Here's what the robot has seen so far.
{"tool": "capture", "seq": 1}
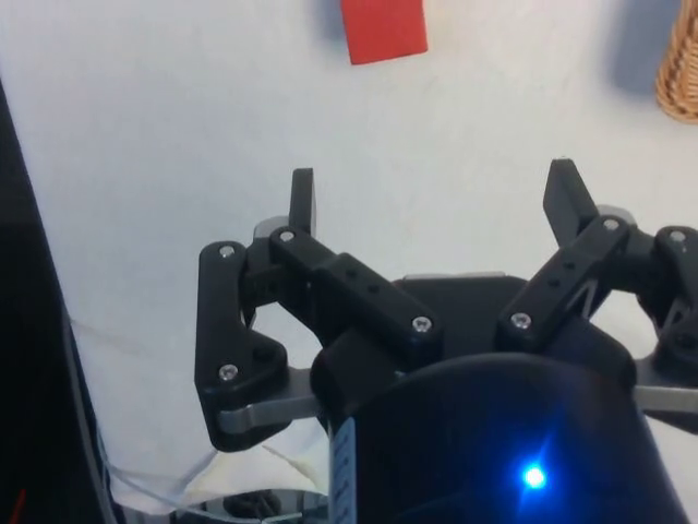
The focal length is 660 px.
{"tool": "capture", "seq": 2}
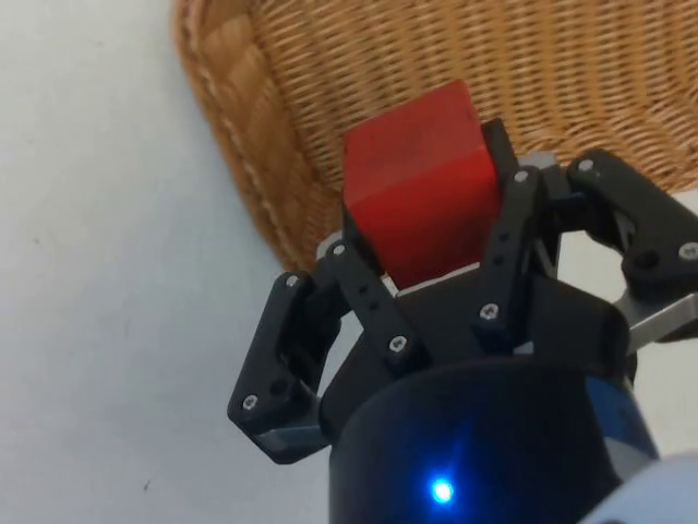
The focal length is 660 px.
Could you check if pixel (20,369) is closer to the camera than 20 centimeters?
No

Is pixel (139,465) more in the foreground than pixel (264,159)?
No

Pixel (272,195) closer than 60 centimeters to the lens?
Yes

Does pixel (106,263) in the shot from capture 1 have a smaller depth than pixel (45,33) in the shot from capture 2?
No

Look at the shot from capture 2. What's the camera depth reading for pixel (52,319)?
Approximately 45.8 centimeters

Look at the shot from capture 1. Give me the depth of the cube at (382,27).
Approximately 40.8 centimeters

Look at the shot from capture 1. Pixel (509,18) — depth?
Approximately 45.7 centimeters

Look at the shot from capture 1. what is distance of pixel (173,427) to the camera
Approximately 73.8 centimeters

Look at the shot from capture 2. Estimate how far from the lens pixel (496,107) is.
Approximately 38.7 centimeters

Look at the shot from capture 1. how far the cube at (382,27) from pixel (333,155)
Approximately 13.2 centimeters

